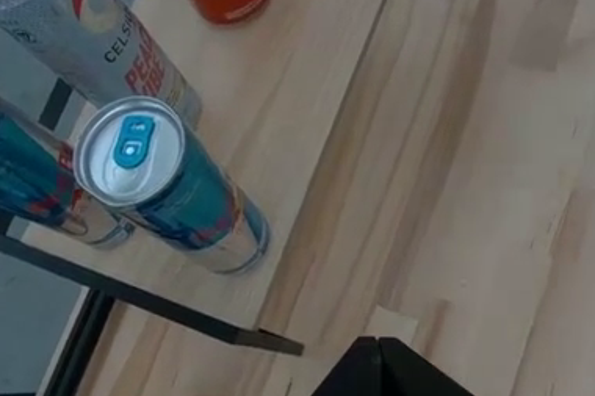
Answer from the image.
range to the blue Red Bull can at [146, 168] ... 21.4 centimeters
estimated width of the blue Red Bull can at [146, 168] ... 4.3 centimeters
